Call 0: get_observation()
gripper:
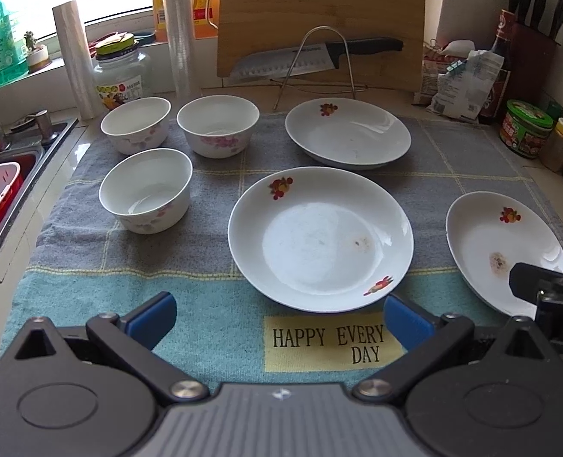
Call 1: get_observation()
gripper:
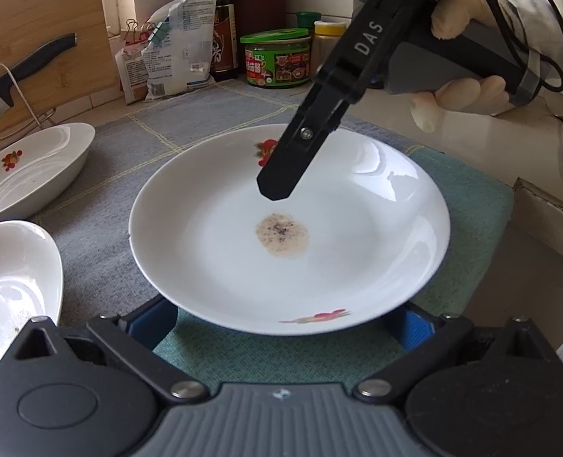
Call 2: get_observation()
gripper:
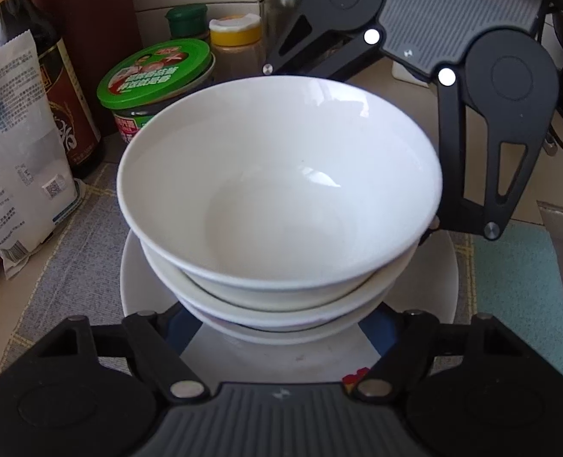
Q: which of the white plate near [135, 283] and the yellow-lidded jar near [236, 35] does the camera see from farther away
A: I think the yellow-lidded jar.
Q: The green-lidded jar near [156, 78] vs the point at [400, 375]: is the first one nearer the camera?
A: No.
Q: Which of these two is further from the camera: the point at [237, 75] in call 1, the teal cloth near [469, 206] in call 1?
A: The more distant is the point at [237, 75] in call 1.
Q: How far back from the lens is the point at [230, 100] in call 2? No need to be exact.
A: It's roughly 13cm from the lens.
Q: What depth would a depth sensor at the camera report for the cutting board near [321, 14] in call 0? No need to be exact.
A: Depth: 43cm.
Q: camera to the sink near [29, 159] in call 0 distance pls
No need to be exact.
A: Its depth is about 45cm.
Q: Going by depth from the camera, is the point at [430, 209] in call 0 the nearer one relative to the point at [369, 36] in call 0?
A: Yes.
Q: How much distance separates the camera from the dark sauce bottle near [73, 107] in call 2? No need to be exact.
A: About 21cm from the camera.
